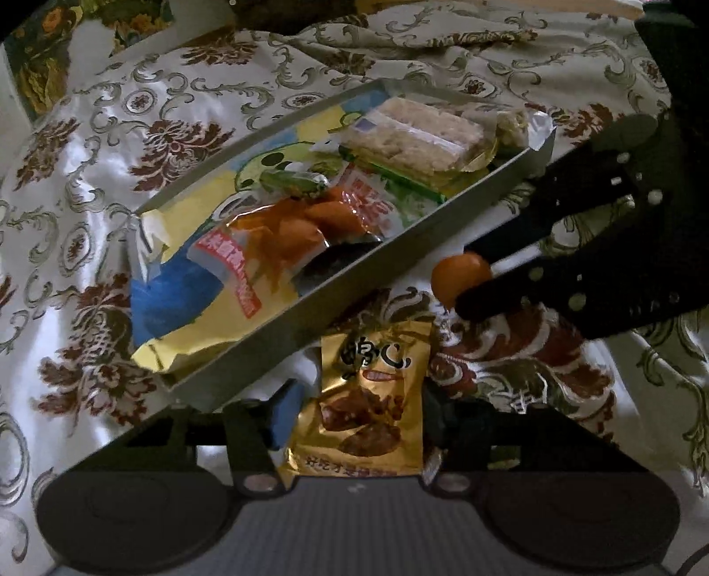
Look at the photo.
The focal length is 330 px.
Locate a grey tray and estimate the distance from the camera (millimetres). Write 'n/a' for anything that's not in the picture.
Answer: column 354, row 275, 172 mm
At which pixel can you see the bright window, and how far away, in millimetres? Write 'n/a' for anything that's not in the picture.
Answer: n/a
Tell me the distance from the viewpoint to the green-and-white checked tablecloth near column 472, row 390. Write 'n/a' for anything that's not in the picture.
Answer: n/a
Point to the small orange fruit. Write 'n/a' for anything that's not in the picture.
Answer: column 456, row 275
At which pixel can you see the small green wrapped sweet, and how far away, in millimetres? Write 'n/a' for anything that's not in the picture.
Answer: column 291, row 181, 212 mm
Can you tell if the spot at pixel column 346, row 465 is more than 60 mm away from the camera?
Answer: yes
